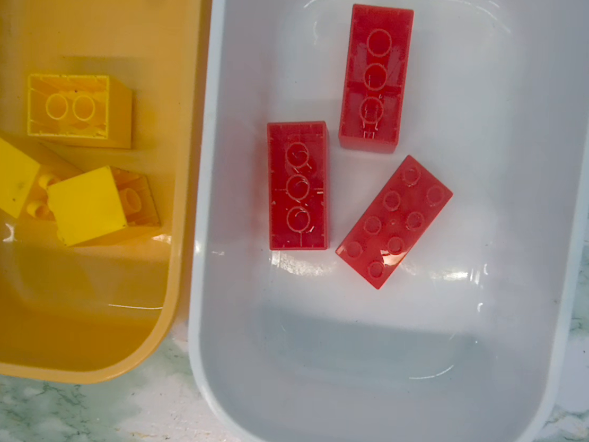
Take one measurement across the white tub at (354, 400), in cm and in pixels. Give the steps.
Actual size: about 16.0 cm
Edge pixels: (199, 192), (586, 221)
Size in the image = sqrt((586 - 199)^2 + (221 - 192)^2) = 388 px
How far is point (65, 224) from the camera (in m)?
0.19
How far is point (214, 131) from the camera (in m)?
0.15
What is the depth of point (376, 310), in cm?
21.6
